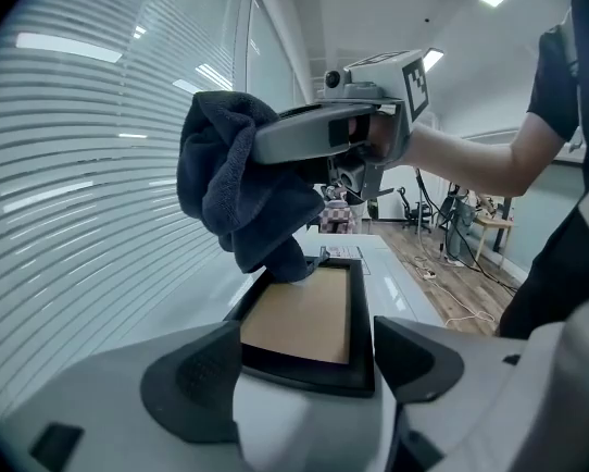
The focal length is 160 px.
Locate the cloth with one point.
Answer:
[234, 185]

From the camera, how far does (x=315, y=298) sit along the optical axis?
0.149 m

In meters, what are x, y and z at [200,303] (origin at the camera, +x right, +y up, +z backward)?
(-0.104, -0.074, -0.161)

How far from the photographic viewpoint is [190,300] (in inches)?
6.53

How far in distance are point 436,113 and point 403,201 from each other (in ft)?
7.604

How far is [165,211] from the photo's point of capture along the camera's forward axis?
0.363m

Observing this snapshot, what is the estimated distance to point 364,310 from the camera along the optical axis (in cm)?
12.3

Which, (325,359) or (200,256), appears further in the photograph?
(200,256)

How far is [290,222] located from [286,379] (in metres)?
0.110

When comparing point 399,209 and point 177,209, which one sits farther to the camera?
point 399,209

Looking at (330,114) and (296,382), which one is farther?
(330,114)

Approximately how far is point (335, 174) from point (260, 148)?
0.090 metres

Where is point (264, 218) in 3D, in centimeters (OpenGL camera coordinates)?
(-2.5, 1.5, -13.5)

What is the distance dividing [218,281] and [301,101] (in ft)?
8.187

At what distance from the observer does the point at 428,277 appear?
1.657 metres

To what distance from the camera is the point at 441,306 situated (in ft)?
3.946

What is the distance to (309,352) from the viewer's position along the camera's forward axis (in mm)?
93

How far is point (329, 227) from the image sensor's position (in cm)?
186.3
